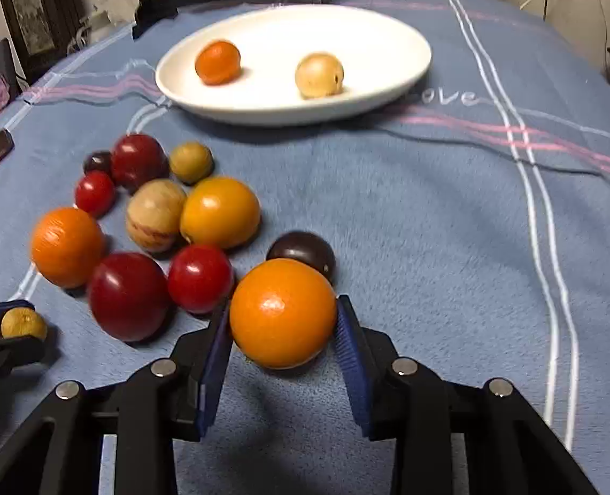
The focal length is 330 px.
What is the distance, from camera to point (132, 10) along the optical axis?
1.06 meters

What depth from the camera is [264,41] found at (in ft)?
1.05

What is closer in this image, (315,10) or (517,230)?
(517,230)

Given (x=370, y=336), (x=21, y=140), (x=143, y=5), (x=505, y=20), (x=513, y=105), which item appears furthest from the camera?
(x=143, y=5)

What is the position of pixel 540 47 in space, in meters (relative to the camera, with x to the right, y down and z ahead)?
(0.327, -0.259, 0.297)

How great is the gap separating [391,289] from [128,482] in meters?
0.13

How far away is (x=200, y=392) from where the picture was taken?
0.07 meters

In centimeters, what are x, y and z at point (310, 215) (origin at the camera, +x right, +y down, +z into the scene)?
(0.3, -1.7, 17.7)

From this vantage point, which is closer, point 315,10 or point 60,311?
point 60,311

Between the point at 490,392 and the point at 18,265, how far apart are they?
10.74 inches

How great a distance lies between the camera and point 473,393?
0.08 meters

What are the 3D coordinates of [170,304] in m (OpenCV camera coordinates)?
(-0.060, 0.027, 0.138)

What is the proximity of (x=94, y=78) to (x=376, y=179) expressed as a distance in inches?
16.53

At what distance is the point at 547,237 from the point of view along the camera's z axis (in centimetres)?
15.3

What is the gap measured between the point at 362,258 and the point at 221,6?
0.58 meters

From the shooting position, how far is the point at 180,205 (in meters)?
0.15

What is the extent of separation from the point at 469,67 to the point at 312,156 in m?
0.21

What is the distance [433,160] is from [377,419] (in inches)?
6.67

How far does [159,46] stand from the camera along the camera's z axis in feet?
1.23

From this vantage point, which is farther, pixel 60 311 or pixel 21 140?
pixel 21 140

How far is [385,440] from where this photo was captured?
0.364 feet

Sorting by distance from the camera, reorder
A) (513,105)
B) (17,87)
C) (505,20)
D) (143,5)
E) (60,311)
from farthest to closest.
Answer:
(17,87) > (143,5) > (505,20) > (513,105) > (60,311)

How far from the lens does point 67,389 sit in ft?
0.20
